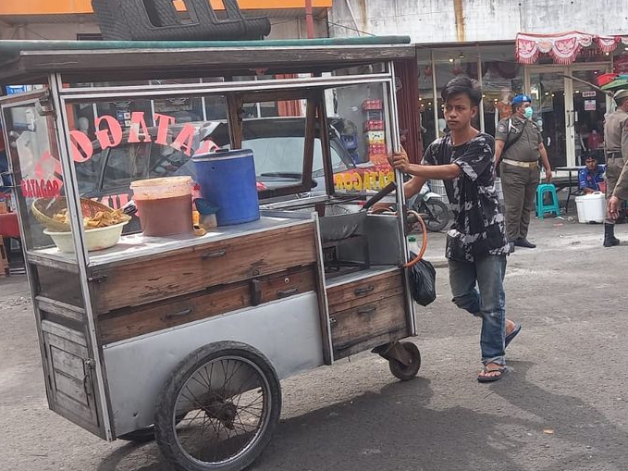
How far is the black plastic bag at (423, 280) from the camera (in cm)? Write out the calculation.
Endpoints: (421, 259), (422, 306)
Physical span ≈ 29.1 cm
Apparent span = √((422 - 421)² + (306 - 259)²) = 47 px
Focal length ≈ 780 px
Depth = focal length × physical span / apparent span = 780 × 29.1 / 47 = 482.9 cm
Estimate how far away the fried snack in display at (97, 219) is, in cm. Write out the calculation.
Endpoints: (54, 218), (130, 218)
Physical span ≈ 37.6 cm
Apparent span = 130 - 54 = 76 px
Depth = focal length × physical span / apparent span = 780 × 37.6 / 76 = 385.9 cm
